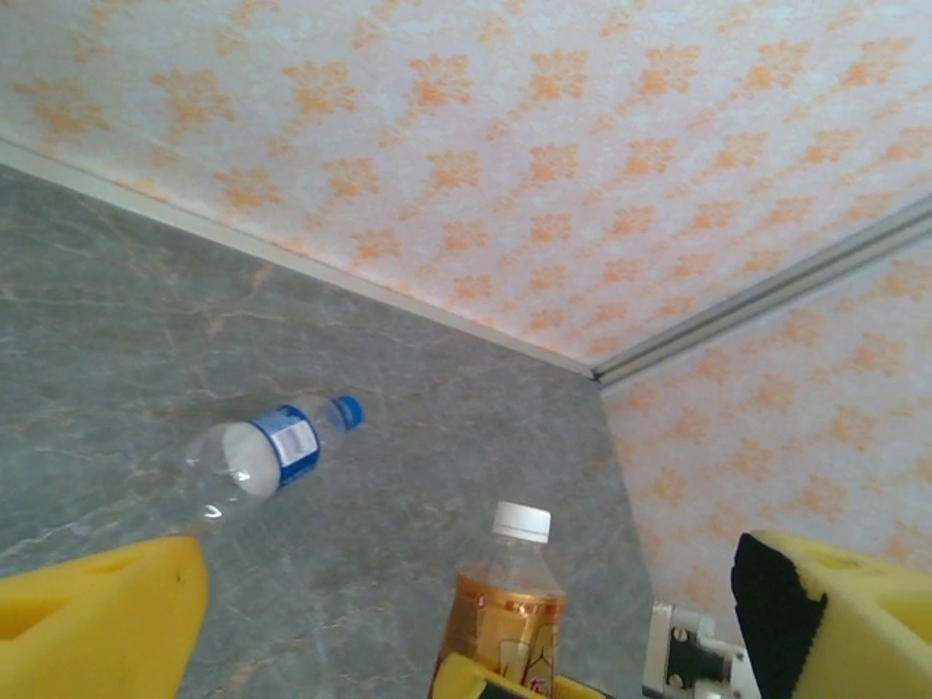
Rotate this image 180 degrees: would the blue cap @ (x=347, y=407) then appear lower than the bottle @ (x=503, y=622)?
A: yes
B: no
A
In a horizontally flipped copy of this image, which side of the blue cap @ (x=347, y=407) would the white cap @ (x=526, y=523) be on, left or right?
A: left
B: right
A
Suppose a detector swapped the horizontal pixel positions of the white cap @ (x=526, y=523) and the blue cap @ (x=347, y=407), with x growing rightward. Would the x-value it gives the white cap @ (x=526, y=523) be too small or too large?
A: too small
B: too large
A
